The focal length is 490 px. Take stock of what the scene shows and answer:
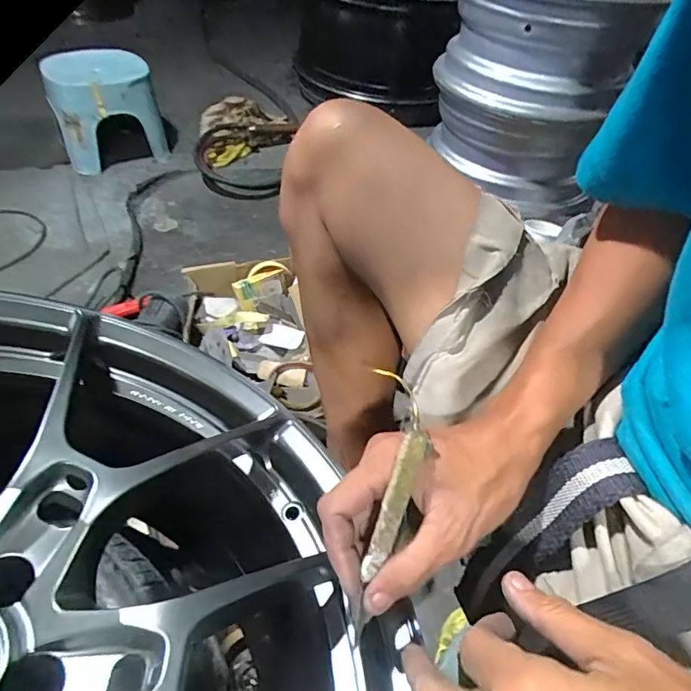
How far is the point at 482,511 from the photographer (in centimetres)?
27.4

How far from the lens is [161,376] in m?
0.428

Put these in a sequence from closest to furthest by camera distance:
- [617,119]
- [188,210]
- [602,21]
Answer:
[617,119] < [602,21] < [188,210]

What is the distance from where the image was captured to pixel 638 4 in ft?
2.257

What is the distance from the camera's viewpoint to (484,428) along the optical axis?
294 mm

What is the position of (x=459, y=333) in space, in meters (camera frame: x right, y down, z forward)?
(0.086, -0.009, 0.366)

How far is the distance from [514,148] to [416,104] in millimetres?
687

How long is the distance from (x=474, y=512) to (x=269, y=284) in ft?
2.172

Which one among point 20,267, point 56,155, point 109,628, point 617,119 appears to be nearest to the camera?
point 109,628

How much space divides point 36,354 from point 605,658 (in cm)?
43.2

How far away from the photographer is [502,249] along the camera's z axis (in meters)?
0.368

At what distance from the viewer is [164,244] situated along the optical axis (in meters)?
1.025

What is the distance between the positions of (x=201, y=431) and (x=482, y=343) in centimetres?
24.9

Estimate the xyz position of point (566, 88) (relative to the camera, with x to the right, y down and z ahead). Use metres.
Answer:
(0.345, -0.400, 0.760)

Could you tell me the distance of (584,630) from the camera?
0.204m

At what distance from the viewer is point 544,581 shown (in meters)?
0.295

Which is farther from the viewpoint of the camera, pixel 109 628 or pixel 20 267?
pixel 20 267

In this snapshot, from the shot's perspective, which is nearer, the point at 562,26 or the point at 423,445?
the point at 423,445

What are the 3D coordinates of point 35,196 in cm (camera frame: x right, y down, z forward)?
(-68.7, -33.0, 107.9)

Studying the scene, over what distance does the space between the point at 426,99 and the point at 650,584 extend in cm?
147.4

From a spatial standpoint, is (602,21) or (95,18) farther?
(95,18)

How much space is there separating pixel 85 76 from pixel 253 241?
2.051ft

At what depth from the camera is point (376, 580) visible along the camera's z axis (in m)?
0.274
